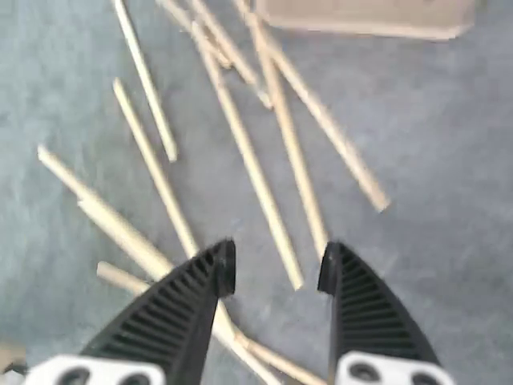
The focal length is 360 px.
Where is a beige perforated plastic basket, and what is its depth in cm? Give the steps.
Location: (422, 19)
Endpoints: (264, 20), (474, 20)
Span in the image = 474 - 264 = 210 px
Physical span ≈ 14.1 cm
Depth = focal length × physical span / span in the image = 360 × 14.1 / 210 = 24.2 cm
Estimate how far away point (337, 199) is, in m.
0.231
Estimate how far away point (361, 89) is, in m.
0.242
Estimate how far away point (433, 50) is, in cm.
24.1
